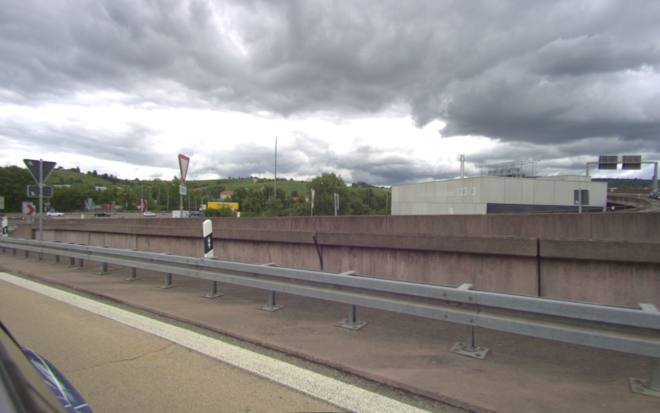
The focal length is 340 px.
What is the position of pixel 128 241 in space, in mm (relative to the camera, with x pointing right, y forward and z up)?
(-5226, 9118, -938)

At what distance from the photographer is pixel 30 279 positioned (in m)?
7.77

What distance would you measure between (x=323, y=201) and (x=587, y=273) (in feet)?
241

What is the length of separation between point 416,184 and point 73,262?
67874 mm

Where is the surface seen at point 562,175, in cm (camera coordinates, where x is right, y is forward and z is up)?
(4380, 6313, 530)

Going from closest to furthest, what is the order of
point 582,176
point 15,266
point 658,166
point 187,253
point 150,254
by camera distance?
point 187,253
point 150,254
point 15,266
point 582,176
point 658,166

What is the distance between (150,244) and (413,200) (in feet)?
226

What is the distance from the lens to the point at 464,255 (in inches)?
163

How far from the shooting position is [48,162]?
34.7ft

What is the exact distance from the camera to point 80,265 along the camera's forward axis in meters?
9.07

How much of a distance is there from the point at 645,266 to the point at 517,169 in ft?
278

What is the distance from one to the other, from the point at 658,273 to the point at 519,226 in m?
7.45

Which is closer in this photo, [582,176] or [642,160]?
[582,176]

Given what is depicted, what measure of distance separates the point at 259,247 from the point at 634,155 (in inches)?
3534

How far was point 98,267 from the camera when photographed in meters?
8.68

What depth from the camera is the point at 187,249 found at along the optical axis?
7.59 metres

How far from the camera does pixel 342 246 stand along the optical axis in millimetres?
5229

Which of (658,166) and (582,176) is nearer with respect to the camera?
(582,176)

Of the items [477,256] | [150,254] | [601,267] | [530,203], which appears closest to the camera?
[601,267]

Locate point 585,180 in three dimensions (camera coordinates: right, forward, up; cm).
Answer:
(4825, 6337, 453)

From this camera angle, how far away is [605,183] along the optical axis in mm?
55639

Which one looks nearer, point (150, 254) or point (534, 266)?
point (534, 266)

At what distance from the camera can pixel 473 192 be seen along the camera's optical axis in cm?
5322
